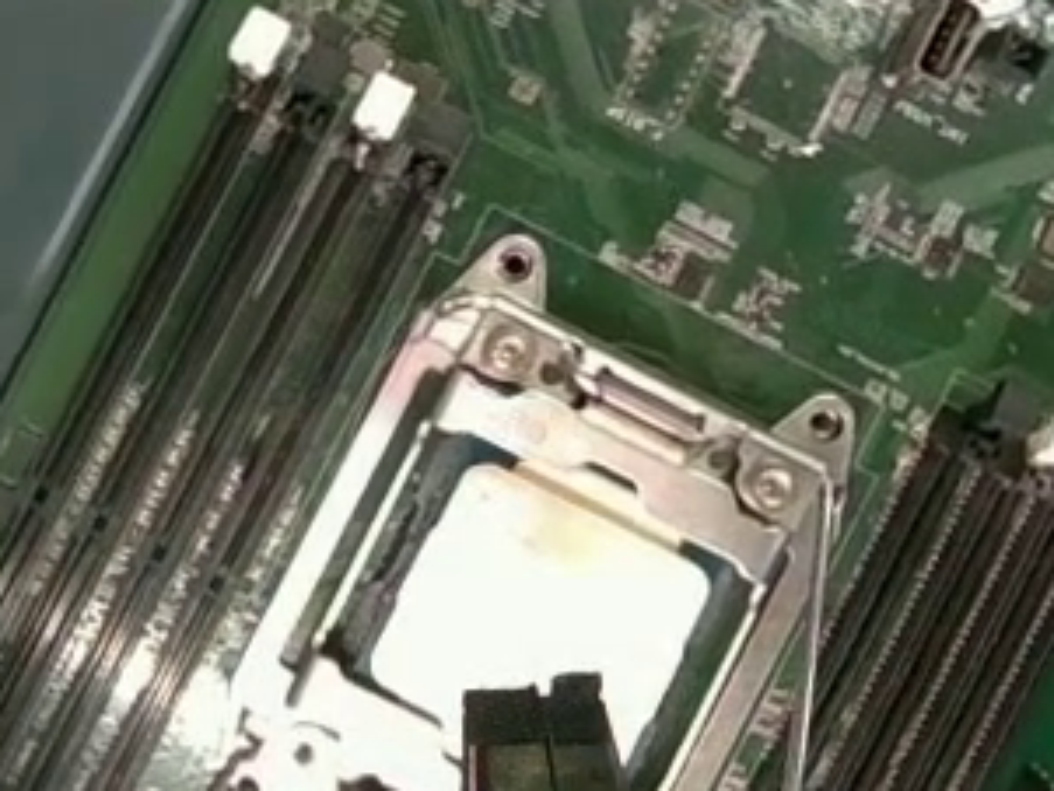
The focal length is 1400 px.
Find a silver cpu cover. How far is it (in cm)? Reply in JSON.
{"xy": [541, 516], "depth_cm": 21.3}
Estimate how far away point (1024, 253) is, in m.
0.223
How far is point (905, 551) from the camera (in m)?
0.219
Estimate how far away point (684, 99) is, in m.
0.222
